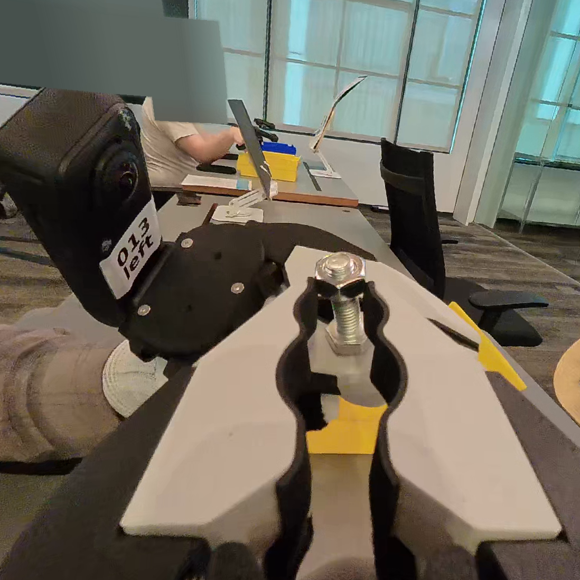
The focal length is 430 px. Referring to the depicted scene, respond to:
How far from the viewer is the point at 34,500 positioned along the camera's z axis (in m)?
0.370

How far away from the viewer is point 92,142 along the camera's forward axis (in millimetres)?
140

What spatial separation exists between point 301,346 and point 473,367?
40 millimetres

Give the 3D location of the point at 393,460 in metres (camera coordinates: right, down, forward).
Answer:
(0.018, 0.030, 0.069)

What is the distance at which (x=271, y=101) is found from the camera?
16.478 feet

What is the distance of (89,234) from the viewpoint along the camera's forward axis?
15.6 centimetres

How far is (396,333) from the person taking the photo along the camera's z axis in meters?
0.103

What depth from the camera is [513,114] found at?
4731mm

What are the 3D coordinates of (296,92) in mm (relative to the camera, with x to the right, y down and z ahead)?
(132, -2156, 4996)

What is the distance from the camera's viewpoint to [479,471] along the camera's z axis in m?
0.066

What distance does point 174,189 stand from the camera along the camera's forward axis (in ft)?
7.364

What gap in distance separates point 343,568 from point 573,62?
6074 millimetres

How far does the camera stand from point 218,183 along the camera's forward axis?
76.85 inches

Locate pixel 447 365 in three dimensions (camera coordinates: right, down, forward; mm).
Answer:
(36, 17, 91)

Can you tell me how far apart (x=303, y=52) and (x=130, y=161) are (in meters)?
5.318
